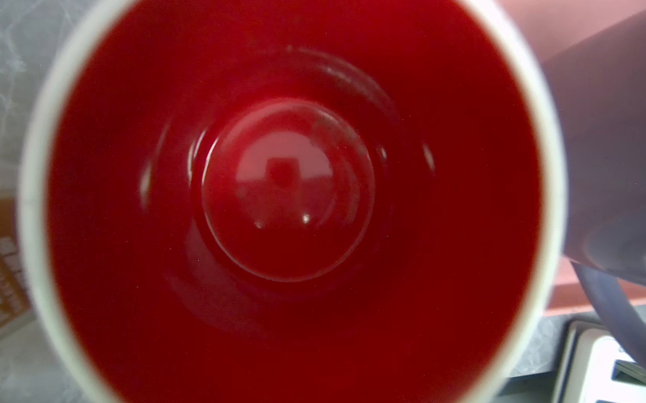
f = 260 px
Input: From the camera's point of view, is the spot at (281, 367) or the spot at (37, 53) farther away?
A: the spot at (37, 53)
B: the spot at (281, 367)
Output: A
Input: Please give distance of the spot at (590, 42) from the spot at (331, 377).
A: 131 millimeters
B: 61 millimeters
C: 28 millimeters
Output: A
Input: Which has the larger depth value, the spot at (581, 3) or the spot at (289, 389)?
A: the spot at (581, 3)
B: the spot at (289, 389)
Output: A
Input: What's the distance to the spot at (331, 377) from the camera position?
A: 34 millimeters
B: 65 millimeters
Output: B
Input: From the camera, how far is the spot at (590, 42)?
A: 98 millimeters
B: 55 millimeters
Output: A
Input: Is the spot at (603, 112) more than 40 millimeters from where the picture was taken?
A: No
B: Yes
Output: B
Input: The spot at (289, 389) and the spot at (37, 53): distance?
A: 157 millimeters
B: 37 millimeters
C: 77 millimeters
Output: A
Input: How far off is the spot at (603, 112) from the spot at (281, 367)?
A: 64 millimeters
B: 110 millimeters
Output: B
